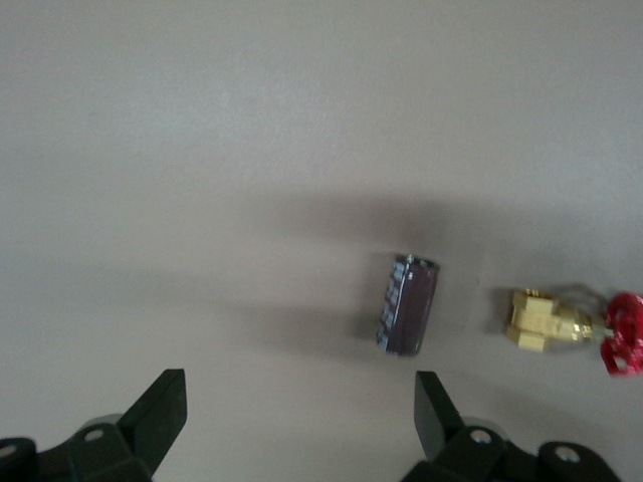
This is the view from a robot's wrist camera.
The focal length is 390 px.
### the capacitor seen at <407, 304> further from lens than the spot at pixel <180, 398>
yes

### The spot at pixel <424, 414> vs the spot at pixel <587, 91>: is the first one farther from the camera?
no

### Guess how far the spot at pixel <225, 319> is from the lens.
~28.4 cm

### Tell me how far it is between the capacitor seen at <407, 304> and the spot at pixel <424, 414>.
~11.5 cm

